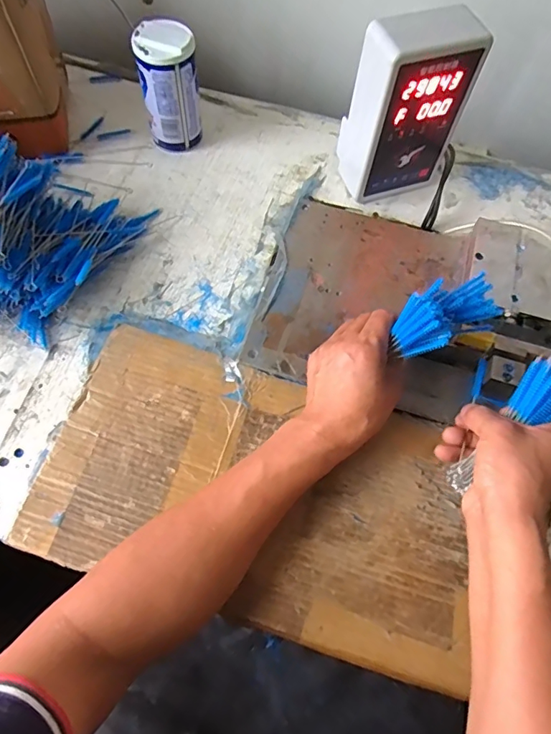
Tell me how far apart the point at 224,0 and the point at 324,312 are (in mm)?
484

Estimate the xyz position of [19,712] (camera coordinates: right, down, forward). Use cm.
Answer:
(-13.8, 18.6, 25.4)

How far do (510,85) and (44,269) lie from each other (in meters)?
0.678

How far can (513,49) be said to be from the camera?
2.114 ft

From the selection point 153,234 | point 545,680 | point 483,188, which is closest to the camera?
point 545,680

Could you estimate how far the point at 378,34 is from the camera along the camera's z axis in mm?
436

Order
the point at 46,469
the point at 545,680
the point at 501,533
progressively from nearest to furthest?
the point at 545,680
the point at 501,533
the point at 46,469

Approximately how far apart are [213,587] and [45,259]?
1.115 ft

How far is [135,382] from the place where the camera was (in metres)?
0.464

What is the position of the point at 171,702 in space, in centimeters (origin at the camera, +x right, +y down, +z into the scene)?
(-9.6, 31.0, 43.5)

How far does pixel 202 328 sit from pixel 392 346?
20.0 cm

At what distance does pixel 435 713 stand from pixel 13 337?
521mm

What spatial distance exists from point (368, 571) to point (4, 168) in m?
0.491

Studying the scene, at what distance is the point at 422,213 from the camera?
57.5 cm

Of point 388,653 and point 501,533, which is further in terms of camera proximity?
point 388,653

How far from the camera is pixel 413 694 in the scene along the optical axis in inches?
16.24

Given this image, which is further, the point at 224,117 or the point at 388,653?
the point at 224,117

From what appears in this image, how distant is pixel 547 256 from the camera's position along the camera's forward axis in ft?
1.624

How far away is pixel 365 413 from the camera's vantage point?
392 mm

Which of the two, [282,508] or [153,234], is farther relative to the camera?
[153,234]

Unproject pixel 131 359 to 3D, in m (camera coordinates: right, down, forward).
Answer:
(-0.144, -0.008, 0.472)

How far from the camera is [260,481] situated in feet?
1.237

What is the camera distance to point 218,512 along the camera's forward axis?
0.365 m
